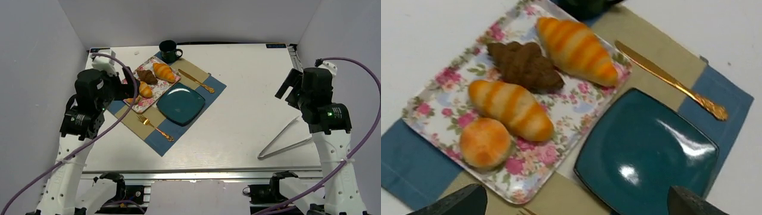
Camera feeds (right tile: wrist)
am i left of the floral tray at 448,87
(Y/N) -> N.
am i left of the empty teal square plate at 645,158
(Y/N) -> Y.
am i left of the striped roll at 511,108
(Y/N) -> N.
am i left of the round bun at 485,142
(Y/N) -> N.
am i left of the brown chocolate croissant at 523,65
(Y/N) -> N.
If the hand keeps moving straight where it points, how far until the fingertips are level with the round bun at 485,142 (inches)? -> 8
